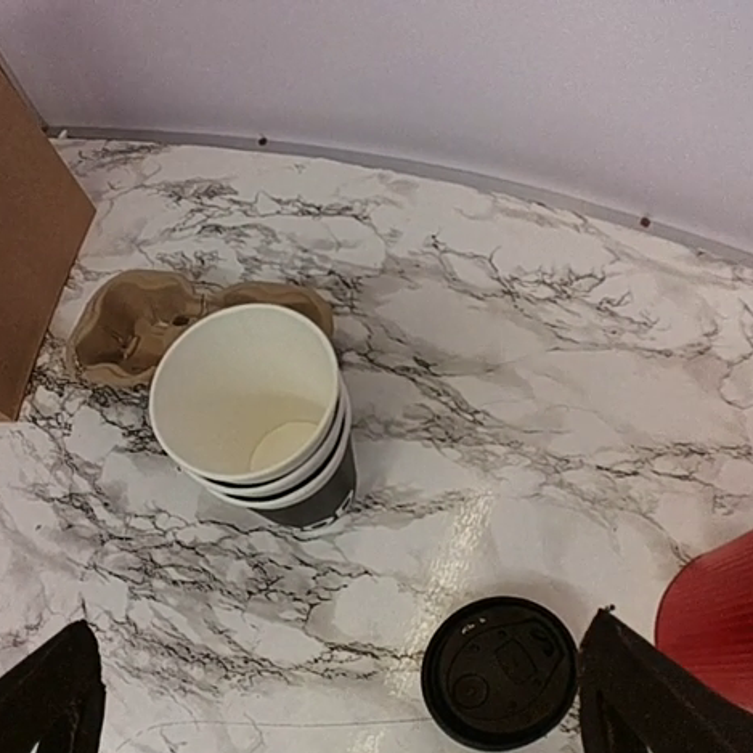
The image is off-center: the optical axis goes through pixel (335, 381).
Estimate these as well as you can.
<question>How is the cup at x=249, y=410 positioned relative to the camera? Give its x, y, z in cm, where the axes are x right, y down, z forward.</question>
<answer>-4.9, 1.7, 31.5</answer>
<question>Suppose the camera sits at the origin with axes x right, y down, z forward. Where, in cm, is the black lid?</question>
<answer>8.8, 14.9, 26.0</answer>
